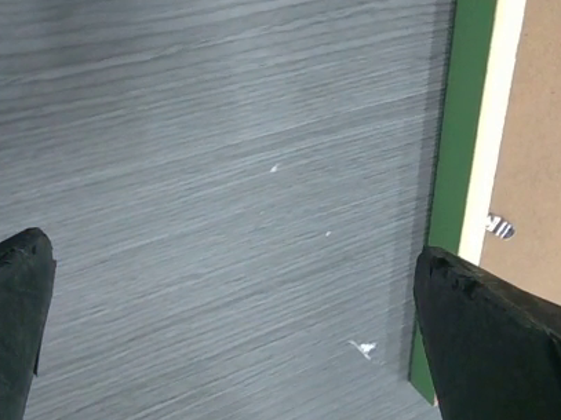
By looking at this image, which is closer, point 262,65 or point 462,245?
point 262,65

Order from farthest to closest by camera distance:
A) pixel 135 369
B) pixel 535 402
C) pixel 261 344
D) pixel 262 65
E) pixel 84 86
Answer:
pixel 261 344
pixel 135 369
pixel 262 65
pixel 84 86
pixel 535 402

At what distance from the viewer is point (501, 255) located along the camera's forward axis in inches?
12.02

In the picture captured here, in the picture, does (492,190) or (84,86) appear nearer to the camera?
(84,86)

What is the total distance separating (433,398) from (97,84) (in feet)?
0.835

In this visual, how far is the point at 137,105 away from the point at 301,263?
10.5cm

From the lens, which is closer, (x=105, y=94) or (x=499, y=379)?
(x=499, y=379)

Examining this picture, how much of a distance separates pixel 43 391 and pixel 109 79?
120 millimetres

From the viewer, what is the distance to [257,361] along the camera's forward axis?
27.1 cm

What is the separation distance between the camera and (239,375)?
0.882 ft

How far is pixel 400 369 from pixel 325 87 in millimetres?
181

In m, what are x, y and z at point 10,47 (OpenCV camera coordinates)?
(-0.075, -0.045, 0.158)

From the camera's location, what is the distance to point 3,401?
11.6 cm

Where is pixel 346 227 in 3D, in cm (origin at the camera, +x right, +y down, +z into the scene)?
(2.8, 0.7, 25.9)

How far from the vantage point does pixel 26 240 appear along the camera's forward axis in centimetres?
13.9

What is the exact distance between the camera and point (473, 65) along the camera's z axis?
234mm

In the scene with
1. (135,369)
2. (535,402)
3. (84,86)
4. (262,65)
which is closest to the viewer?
(535,402)

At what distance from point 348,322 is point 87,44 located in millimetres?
182

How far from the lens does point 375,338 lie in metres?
0.308

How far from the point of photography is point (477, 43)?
0.229 meters

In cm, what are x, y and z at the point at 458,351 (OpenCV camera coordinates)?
(3.6, 2.9, 12.4)

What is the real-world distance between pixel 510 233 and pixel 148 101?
0.198 metres

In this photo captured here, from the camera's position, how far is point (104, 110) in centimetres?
18.0
